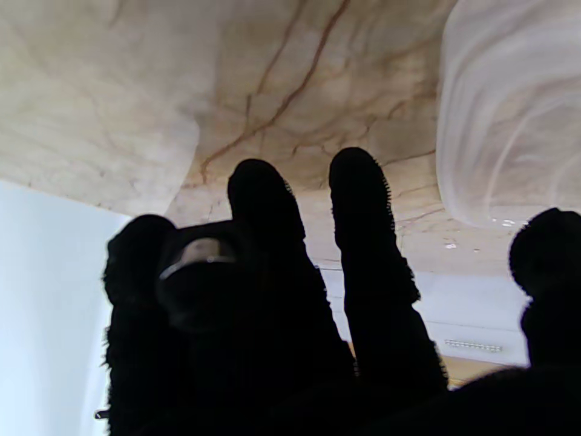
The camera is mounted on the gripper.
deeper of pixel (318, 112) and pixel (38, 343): Pixel (38, 343)
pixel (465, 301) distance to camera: 50.6 cm
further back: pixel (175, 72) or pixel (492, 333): Pixel (492, 333)
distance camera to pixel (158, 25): 9.4 cm
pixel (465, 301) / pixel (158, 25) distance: 55.0 cm
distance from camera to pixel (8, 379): 36.5 cm
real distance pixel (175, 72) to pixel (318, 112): 5.1 cm
